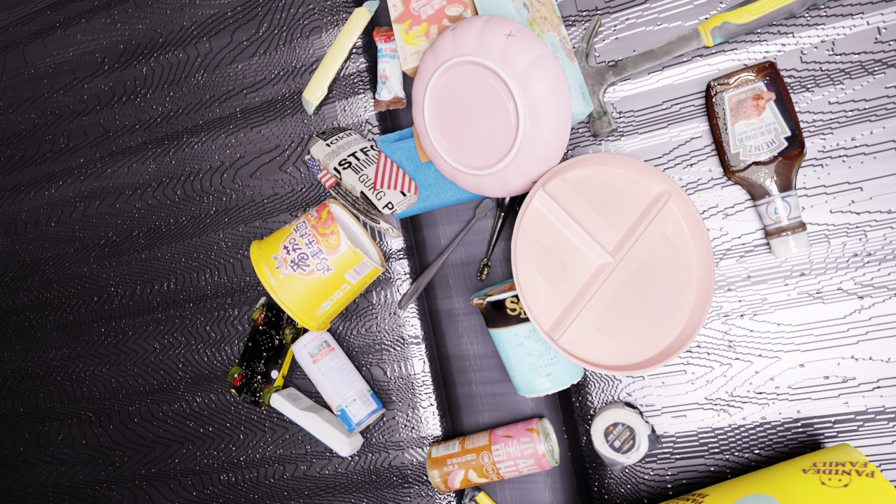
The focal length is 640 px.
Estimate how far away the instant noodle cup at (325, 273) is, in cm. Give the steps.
Edge pixels: (274, 301), (359, 220)
True size ≈ 14.0 cm
Size in pixels = sqrt((359 - 274)^2 + (301 - 220)^2) = 117 px
Distance = focal length * true size / size in pixels = 640 * 14.0 / 117 = 76.6 cm
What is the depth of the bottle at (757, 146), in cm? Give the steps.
Edge pixels: (739, 69), (794, 254)
True size ≈ 19.8 cm
Size in pixels = sqrt((794 - 739)^2 + (254 - 69)^2) = 193 px
Distance = focal length * true size / size in pixels = 640 * 19.8 / 193 = 65.7 cm
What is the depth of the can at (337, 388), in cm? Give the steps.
Edge pixels: (303, 334), (370, 424)
True size ≈ 14.1 cm
Size in pixels = sqrt((370 - 303)^2 + (424 - 334)^2) = 112 px
Distance = focal length * true size / size in pixels = 640 * 14.1 / 112 = 80.6 cm
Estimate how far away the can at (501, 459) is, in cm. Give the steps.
Edge pixels: (427, 472), (557, 439)
True size ≈ 15.4 cm
Size in pixels = sqrt((557 - 427)^2 + (472 - 439)^2) = 134 px
Distance = focal length * true size / size in pixels = 640 * 15.4 / 134 = 73.6 cm
